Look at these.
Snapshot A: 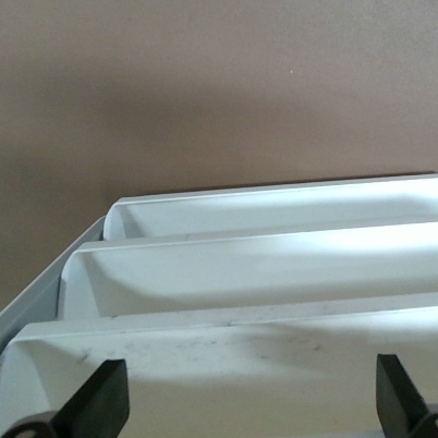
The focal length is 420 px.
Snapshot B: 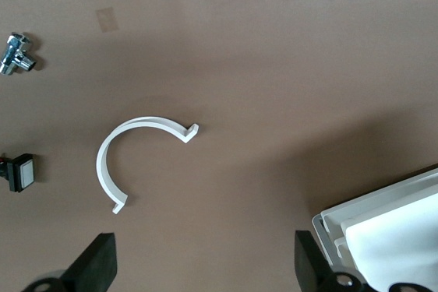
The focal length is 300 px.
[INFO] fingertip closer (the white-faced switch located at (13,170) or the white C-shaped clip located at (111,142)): the white C-shaped clip
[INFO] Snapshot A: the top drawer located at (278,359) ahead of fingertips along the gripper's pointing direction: 32 mm
